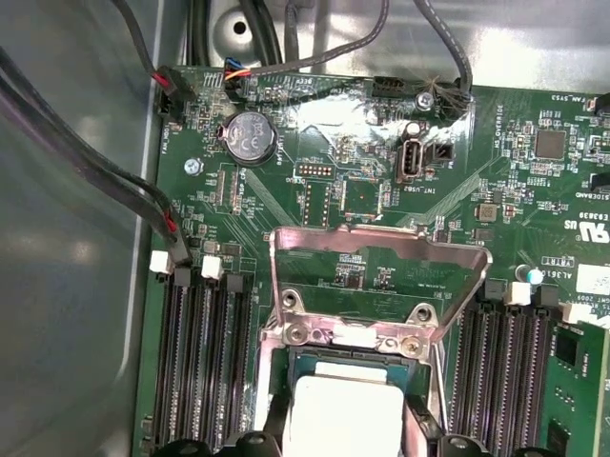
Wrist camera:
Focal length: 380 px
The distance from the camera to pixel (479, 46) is 16 centimetres.
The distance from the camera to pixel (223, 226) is 16 centimetres.
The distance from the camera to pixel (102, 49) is 13 centimetres.
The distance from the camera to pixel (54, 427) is 13 centimetres.
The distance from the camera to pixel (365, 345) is 15 centimetres.
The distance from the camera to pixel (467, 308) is 16 centimetres.
